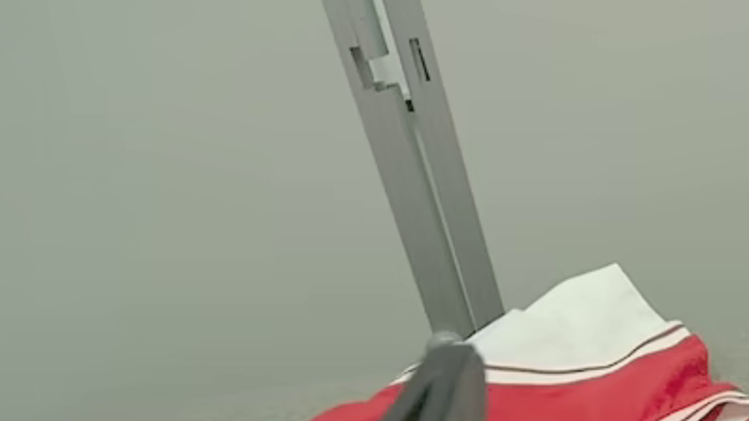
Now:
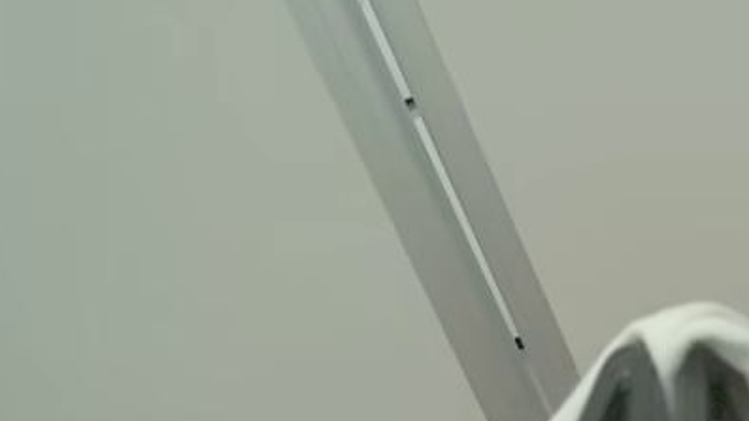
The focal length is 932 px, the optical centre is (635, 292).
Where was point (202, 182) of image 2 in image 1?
out of view
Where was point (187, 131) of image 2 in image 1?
out of view
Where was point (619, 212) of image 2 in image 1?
out of view
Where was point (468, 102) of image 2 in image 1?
out of view
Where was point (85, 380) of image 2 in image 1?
out of view
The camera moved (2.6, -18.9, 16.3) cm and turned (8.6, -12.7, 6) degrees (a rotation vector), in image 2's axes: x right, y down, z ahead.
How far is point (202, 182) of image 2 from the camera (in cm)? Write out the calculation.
Match in image 1: out of view, so can't triangulate
Estimated depth ≈ 65.1 cm
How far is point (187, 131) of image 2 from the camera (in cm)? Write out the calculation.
Match in image 1: out of view, so can't triangulate
Estimated depth ≈ 64.2 cm
